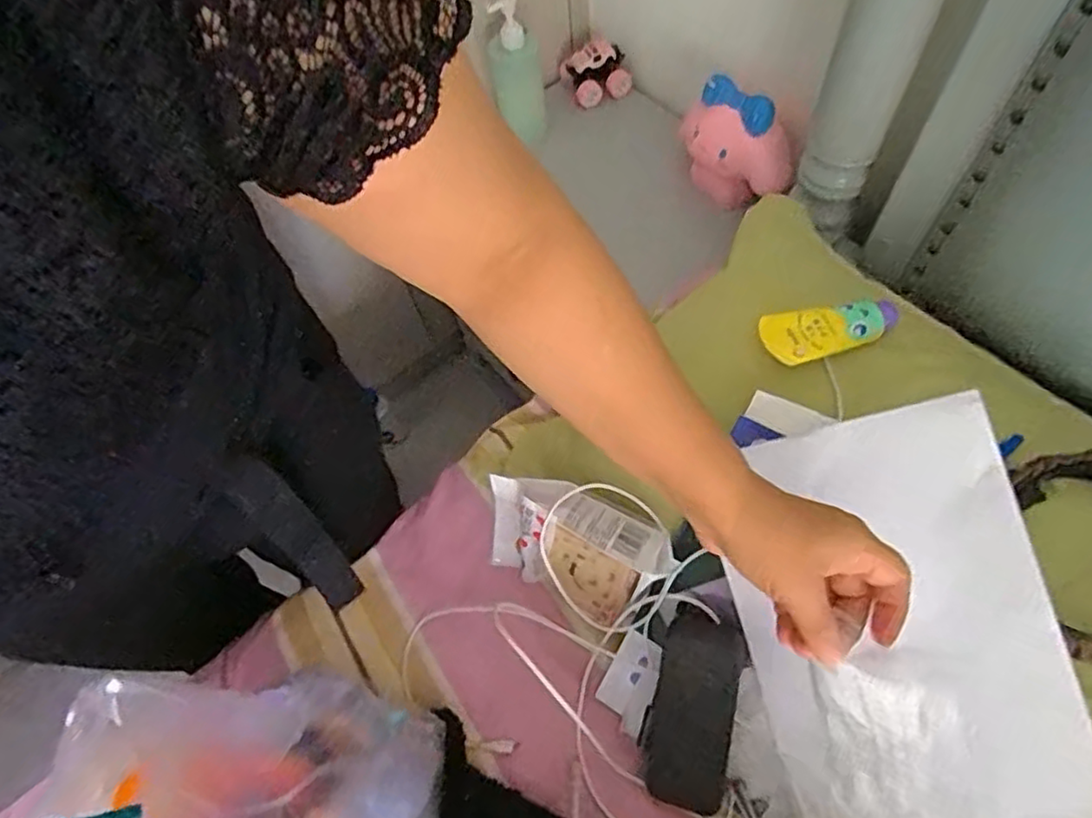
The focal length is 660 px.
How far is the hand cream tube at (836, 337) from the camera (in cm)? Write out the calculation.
Edges: (760, 342), (898, 319)
True span ≈ 11.9 cm
Span in the image = √((898 - 760)² + (342 - 319)²) = 140 px
Depth = focal length · true span / span in the image = 660 · 11.9 / 140 = 56.1 cm
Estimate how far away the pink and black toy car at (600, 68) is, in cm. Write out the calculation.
Edges: (585, 41), (621, 98)
True span ≈ 10.3 cm
Span in the image = √((621 - 585)² + (98 - 41)²) = 67 px
Depth = focal length · true span / span in the image = 660 · 10.3 / 67 = 101.5 cm
